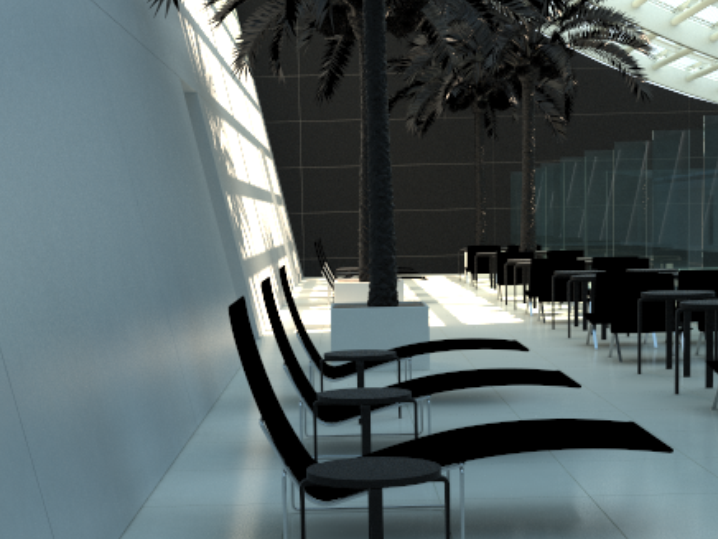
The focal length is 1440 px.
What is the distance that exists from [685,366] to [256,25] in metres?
9.31

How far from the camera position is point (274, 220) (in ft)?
102

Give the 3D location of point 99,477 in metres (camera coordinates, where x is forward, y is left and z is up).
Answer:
(6.86, 1.25, -1.00)

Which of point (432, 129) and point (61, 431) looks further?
point (432, 129)

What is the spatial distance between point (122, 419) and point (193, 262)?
558 centimetres

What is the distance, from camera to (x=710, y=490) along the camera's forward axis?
7.86 metres

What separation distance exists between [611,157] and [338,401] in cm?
1840

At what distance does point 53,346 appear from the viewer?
6.62 meters

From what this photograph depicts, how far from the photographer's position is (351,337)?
14522mm

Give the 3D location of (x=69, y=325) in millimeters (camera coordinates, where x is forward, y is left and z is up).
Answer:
(7110, 1433, -281)

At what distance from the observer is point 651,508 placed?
24.3ft

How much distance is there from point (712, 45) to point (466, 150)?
8.50m

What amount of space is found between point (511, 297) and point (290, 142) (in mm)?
13706

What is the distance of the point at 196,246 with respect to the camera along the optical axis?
1400 centimetres

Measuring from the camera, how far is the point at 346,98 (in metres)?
39.6

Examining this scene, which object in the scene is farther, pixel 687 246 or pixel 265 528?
pixel 687 246

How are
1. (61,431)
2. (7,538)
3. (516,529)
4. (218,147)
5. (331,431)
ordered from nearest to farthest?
(7,538), (61,431), (516,529), (331,431), (218,147)

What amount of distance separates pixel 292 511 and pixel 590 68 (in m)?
33.5

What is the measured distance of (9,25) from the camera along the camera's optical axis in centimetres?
759

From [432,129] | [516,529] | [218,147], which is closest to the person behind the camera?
[516,529]

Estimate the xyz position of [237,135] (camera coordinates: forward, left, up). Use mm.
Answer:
(25511, 2127, 2306)

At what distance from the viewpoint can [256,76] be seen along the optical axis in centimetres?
3957
